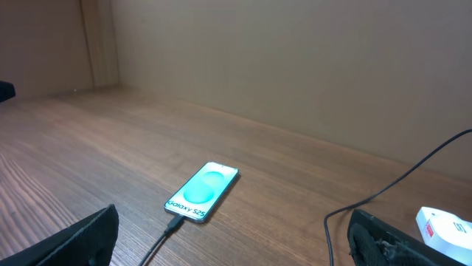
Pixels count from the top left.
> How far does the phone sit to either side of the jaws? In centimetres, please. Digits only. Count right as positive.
-6.4
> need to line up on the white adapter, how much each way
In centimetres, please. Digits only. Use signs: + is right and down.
27.8, 17.7
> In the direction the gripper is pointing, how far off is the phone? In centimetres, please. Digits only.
21.6
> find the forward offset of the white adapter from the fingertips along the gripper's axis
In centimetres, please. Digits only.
16.0
